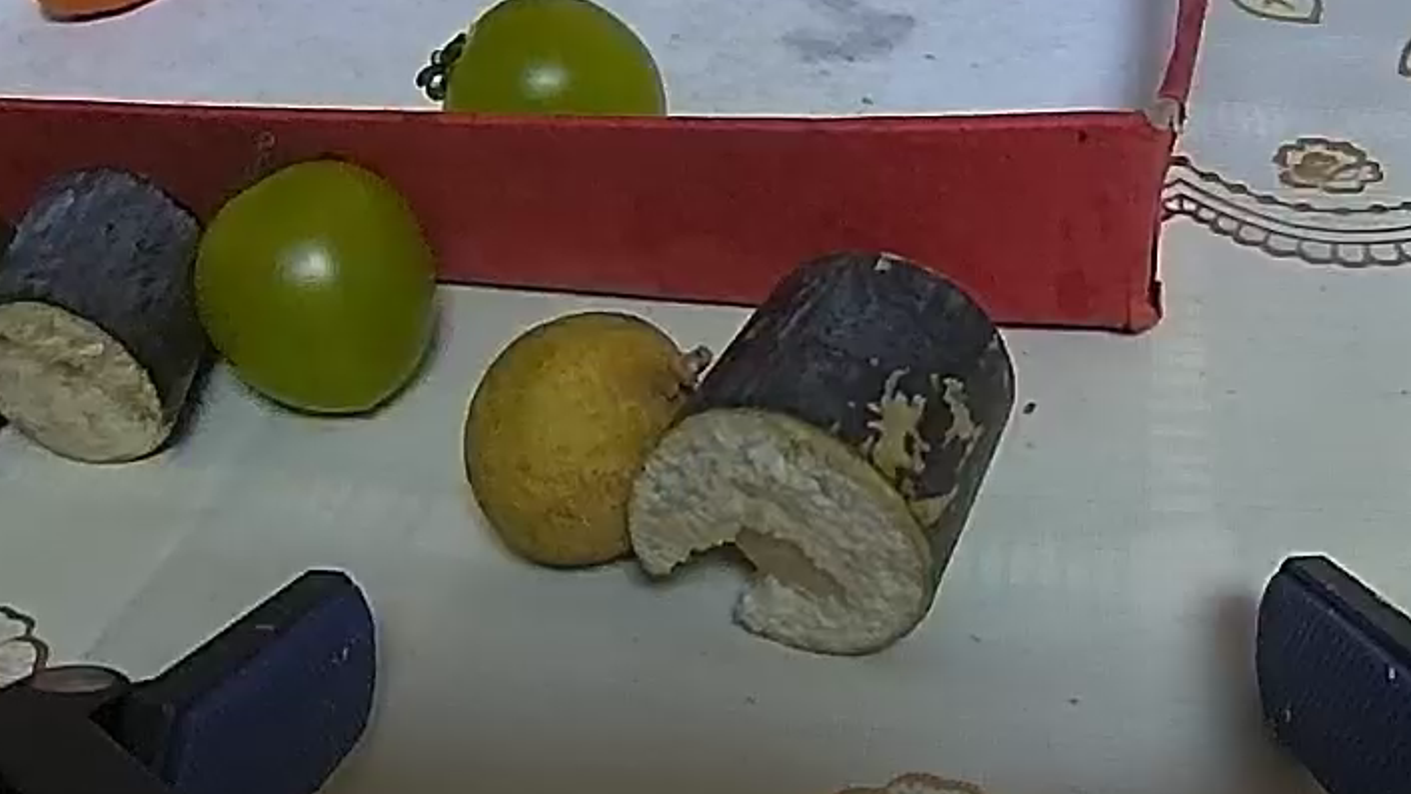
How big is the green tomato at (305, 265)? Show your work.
Physical size ≈ 3.6 cm
Edge pixels: (263, 180), (377, 407)
Apparent size = √((377 - 263)² + (407 - 180)²) = 254 px
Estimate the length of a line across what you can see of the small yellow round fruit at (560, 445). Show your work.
Physical size ≈ 3.2 cm
Edge pixels: (516, 553), (615, 312)
Apparent size = √((615 - 516)² + (553 - 312)²) = 261 px
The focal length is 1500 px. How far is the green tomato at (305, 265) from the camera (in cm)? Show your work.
Depth = focal length × physical size / apparent size = 1500 × 3.6 / 254 = 21.3 cm
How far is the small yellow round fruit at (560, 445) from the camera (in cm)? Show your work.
Depth = focal length × physical size / apparent size = 1500 × 3.2 / 261 = 18.4 cm
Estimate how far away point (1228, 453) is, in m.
0.189
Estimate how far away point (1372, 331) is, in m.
0.206
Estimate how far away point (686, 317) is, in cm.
22.2
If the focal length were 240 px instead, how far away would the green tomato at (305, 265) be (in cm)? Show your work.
Depth = focal length × physical size / apparent size = 240 × 3.6 / 254 = 3.4 cm
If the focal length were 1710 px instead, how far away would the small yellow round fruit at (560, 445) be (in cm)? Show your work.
Depth = focal length × physical size / apparent size = 1710 × 3.2 / 261 = 21.0 cm
